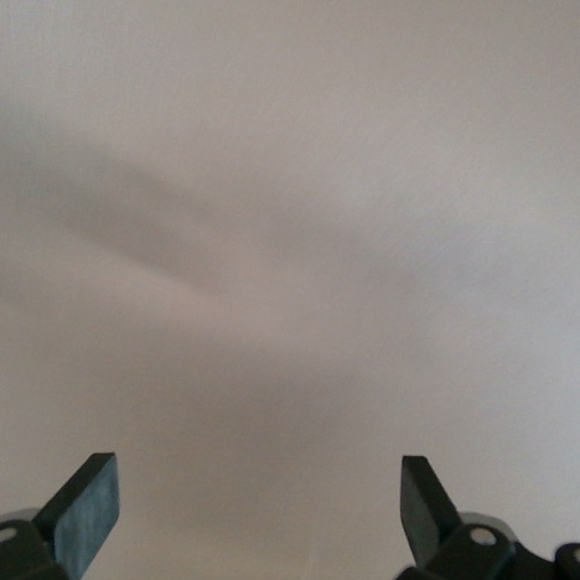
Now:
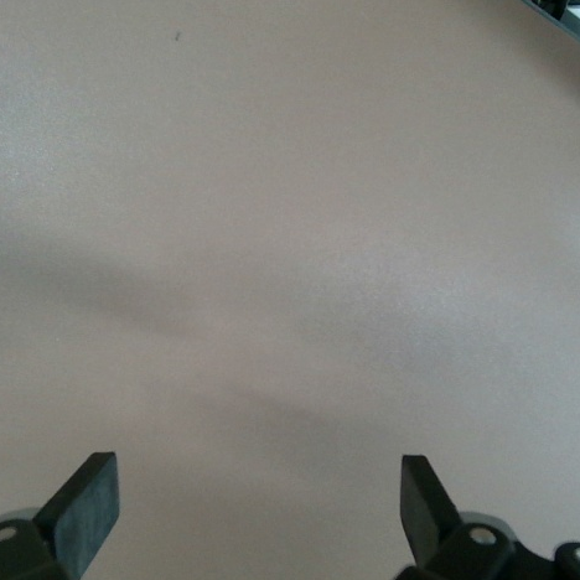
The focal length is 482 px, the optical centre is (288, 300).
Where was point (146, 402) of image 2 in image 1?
[165, 281]
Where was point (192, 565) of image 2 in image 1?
[198, 456]
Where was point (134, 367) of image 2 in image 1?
[154, 239]
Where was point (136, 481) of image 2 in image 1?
[147, 365]
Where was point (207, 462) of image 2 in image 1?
[225, 355]
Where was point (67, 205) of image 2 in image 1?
[84, 19]
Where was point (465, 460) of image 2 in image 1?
[497, 384]
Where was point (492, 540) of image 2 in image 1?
on the gripper
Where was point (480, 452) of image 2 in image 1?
[514, 378]
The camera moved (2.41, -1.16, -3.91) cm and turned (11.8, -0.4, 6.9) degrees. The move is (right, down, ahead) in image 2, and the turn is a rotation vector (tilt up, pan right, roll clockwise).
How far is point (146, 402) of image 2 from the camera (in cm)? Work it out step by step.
Match in image 1: (165, 281)
Lens distortion: small
Corrected for the turn = (165, 281) rotated by (-11.8, 0.4, -6.9) degrees = (171, 396)
Disparity in x = 171 - 146 = 25 px
Pixels from centre = 171 - 288 = -117 px
Depth = (focal length * move right - pixels from centre * move ahead) / disparity = (482 * 2.41 - (-117) * (-3.91)) / 25 = (1161.62 - 457.47) / 25 = 704.15 / 25 = 28.2 cm
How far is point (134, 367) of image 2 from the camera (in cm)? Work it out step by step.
Match in image 1: (154, 239)
Lens distortion: small
Corrected for the turn = (154, 239) rotated by (-11.8, 0.4, -6.9) degrees = (157, 355)
Disparity in x = 157 - 134 = 23 px
Pixels from centre = 157 - 288 = -131 px
Depth = (focal length * move right - pixels from centre * move ahead) / disparity = (482 * 2.41 - (-131) * (-3.91)) / 23 = (1161.62 - 512.21) / 23 = 649.41 / 23 = 28.2 cm
